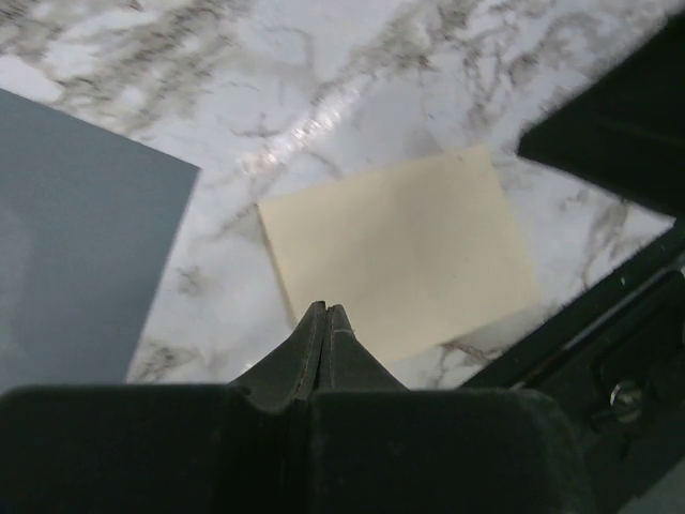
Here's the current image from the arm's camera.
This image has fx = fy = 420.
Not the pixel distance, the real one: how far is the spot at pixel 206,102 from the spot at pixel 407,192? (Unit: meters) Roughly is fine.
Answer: 0.12 m
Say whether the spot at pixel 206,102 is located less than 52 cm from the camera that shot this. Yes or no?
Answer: yes
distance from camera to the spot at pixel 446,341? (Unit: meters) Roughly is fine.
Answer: 0.26 m
